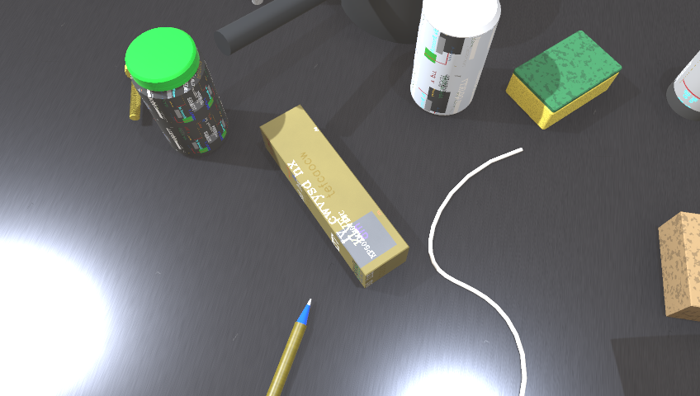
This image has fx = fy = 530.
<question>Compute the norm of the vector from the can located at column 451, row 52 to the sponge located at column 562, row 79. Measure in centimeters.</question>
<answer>about 13.5 centimetres</answer>
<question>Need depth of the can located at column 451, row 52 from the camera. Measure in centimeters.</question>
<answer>about 45.6 centimetres</answer>
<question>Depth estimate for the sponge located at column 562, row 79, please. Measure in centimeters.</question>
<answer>about 51.8 centimetres</answer>
